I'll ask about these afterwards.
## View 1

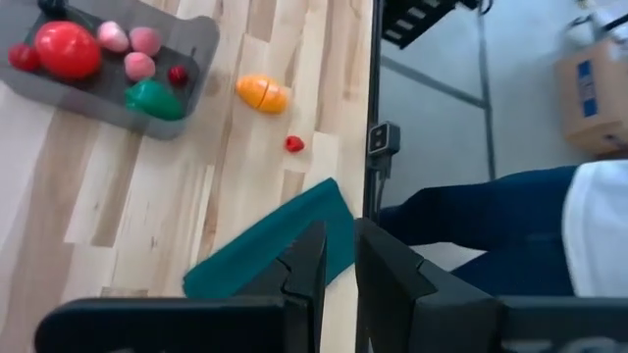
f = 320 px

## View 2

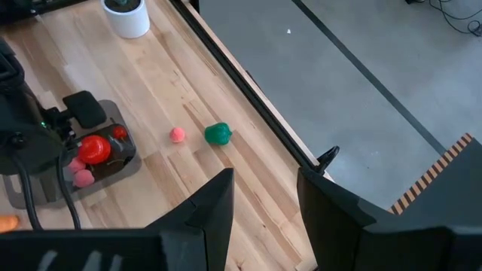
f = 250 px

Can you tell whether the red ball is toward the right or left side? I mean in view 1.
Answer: left
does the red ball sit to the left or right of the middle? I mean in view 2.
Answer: left
